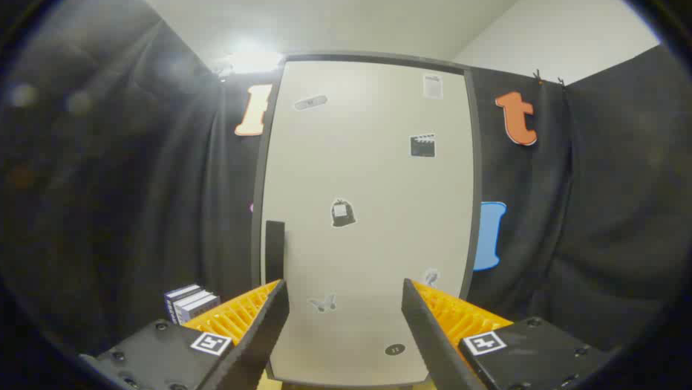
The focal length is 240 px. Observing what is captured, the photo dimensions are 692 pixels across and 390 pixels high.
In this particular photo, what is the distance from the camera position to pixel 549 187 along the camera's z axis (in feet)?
2.303

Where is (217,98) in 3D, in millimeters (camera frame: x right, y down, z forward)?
(-631, -530, 981)

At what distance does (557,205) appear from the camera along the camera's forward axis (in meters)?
0.696

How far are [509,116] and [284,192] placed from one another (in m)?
0.899

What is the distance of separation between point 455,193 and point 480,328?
0.309 meters

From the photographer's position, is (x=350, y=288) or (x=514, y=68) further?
(x=514, y=68)

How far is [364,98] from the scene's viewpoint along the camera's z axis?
36.7 centimetres

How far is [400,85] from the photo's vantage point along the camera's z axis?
365 mm

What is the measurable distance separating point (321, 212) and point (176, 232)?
77.9cm

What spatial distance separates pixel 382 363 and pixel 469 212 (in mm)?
368

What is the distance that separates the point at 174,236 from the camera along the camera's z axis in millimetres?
776

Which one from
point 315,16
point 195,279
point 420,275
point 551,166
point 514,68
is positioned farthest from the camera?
point 315,16

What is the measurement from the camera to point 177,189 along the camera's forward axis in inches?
31.46

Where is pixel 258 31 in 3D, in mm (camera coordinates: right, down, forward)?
(-834, -1705, 1636)

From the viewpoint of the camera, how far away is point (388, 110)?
0.365m

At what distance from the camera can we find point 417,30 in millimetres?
1613

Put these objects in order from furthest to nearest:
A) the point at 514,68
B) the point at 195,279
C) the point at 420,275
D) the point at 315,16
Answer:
the point at 315,16, the point at 514,68, the point at 195,279, the point at 420,275

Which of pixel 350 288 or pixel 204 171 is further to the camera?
pixel 204 171

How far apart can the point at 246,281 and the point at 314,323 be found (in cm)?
68.9

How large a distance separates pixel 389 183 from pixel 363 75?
0.217 meters

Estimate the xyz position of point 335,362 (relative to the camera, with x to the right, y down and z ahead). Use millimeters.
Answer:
(-23, 364, 356)

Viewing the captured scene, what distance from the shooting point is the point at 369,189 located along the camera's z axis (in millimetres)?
362

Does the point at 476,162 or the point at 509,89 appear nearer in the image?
the point at 476,162
